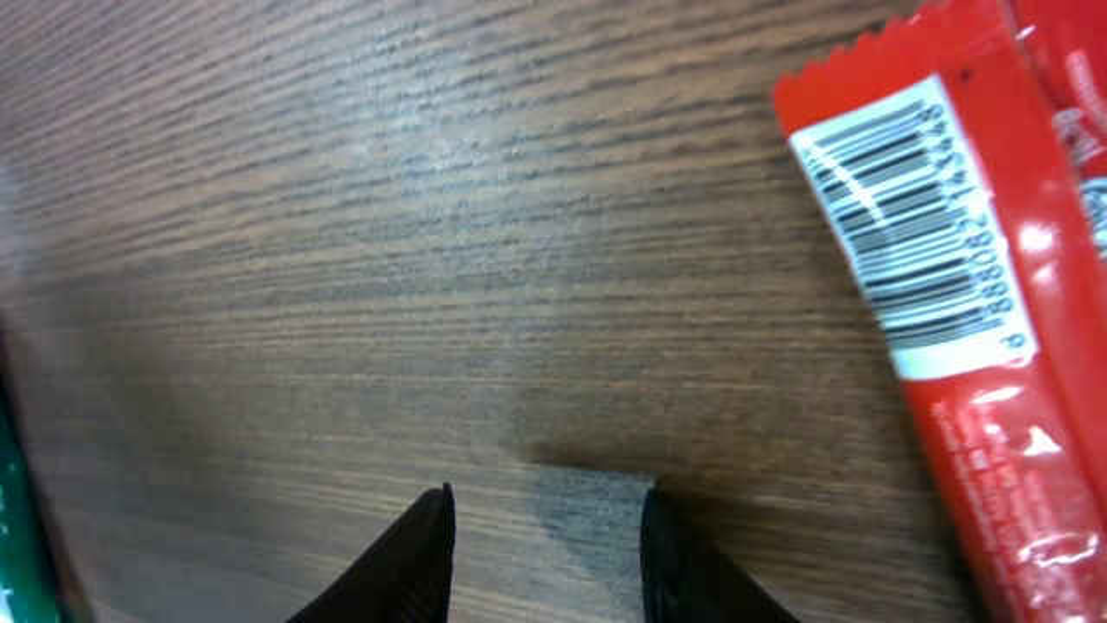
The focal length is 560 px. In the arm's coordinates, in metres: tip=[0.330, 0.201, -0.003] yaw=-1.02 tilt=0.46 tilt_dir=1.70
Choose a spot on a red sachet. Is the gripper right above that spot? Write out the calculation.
Red sachet: pixel (969, 346)
Where the gripper would land: (567, 489)
Gap right in the picture ≈ 0.053 m
Gap up in the picture ≈ 0.038 m
Picture right, in the arm's axes = (cos(yaw), sin(yaw)) = (cos(-1.02), sin(-1.02)) = (0.523, -0.852)
Picture up, in the arm's axes = (-sin(yaw), cos(yaw)) = (0.852, 0.523)
Move = gap right * picture right + gap up * picture up = 0.053 * (0.523, -0.852) + 0.038 * (0.852, 0.523) = (0.060, -0.025) m
New position = tip + move = (0.330, 0.201) + (0.060, -0.025) = (0.390, 0.176) m
Length of the move = sqrt(0.060^2 + (-0.025)^2) = 0.065 m
Lined up (within 0.02 m)? 0.065 >= 0.02, so no
